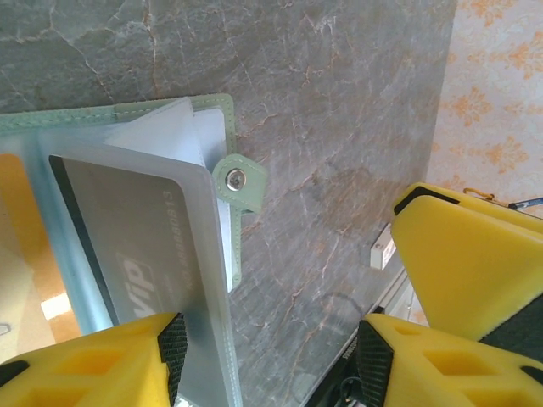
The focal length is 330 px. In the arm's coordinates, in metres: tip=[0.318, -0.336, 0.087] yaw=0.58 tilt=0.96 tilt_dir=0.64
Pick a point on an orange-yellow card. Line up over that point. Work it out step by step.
Orange-yellow card: at (19, 246)
Going straight down, the gripper lands at: (125, 253)
Gap right in the picture ≈ -0.033 m
Gap up in the picture ≈ 0.022 m
Picture right, in the arm's axes = (cos(yaw), sin(yaw)) = (cos(0.58), sin(0.58)) = (0.836, 0.548)
Picture up, in the arm's axes = (-sin(yaw), cos(yaw)) = (-0.548, 0.836)
Move = gap right × picture right + gap up × picture up = -0.033 × (0.836, 0.548) + 0.022 × (-0.548, 0.836) = (-0.040, 0.000) m
New position = tip + move = (0.318, -0.336) + (-0.040, 0.000) = (0.278, -0.336) m
Distance to move = √((-0.040)² + 0.000²) = 0.040 m
Lined up to begin with (within 0.02 m)? 0.040 ≥ 0.02, so no
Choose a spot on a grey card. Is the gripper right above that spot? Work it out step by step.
Grey card: at (153, 220)
Going straight down, the gripper lands at: (125, 253)
Gap right in the picture ≈ -0.017 m (measured parallel to the ground, though from here the point appears right of the landing spot)
Gap up in the picture ≈ 0.035 m
Picture right, in the arm's axes = (cos(yaw), sin(yaw)) = (cos(0.58), sin(0.58)) = (0.836, 0.548)
Picture up, in the arm's axes = (-sin(yaw), cos(yaw)) = (-0.548, 0.836)
Move = gap right × picture right + gap up × picture up = -0.017 × (0.836, 0.548) + 0.035 × (-0.548, 0.836) = (-0.033, 0.020) m
New position = tip + move = (0.318, -0.336) + (-0.033, 0.020) = (0.285, -0.316) m
Distance to move = √((-0.033)² + 0.020²) = 0.039 m
Lined up (within 0.02 m)? 0.039 ≥ 0.02, so no
